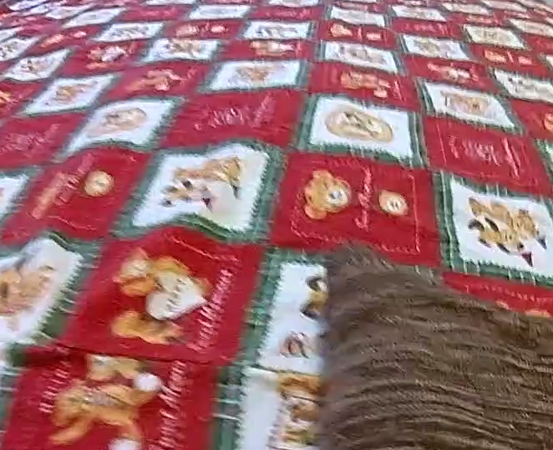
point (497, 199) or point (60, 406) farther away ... Point (497, 199).
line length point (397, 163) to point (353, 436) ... 23.1 cm.
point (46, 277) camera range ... 26.1 cm.
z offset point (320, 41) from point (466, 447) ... 42.0 cm.
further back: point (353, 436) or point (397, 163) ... Point (397, 163).
